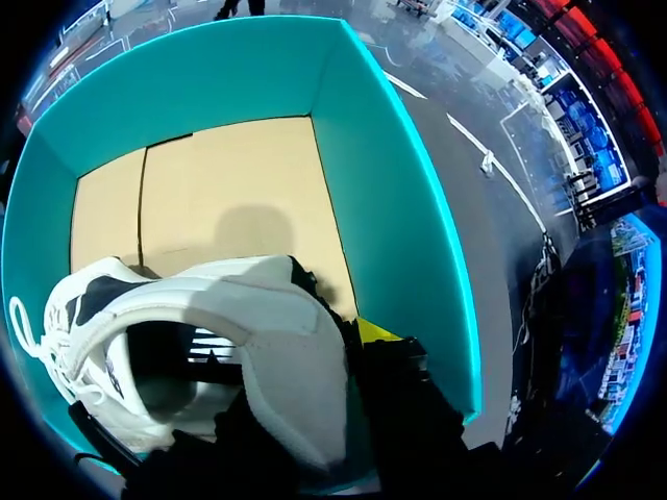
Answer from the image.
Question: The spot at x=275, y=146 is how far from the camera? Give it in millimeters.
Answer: 221 millimeters

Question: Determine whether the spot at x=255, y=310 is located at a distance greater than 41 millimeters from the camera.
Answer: Yes

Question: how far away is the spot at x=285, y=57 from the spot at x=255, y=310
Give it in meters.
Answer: 0.208 meters

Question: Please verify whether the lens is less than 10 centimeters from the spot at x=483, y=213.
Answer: No

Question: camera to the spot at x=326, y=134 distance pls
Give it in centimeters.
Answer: 20.1 centimeters

